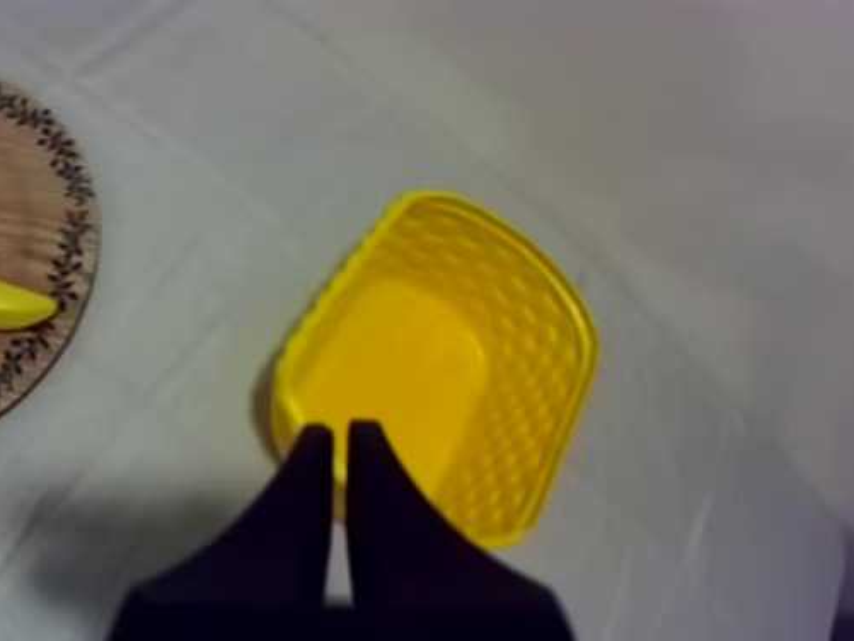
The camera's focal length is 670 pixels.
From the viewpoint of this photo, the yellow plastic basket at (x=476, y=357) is 51 cm away.
